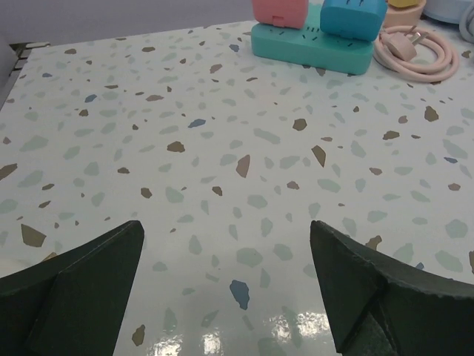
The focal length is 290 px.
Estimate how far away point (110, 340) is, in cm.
11.1
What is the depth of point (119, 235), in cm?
12.0
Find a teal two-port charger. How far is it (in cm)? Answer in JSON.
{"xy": [306, 46], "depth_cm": 34.4}
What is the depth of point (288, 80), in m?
0.350
